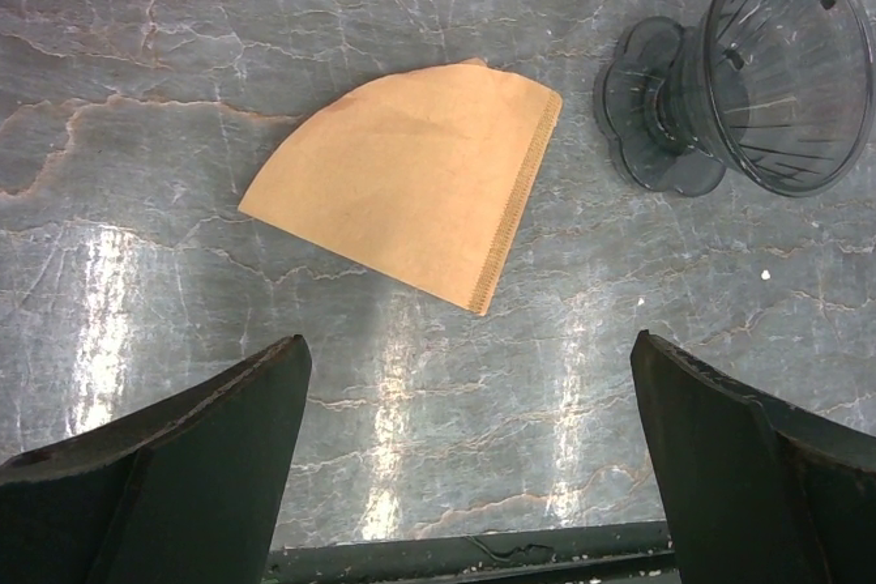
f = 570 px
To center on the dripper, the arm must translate right.
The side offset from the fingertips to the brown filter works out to 3 centimeters left.
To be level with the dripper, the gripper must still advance 18 centimeters.
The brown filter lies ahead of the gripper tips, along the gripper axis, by 11 centimeters.
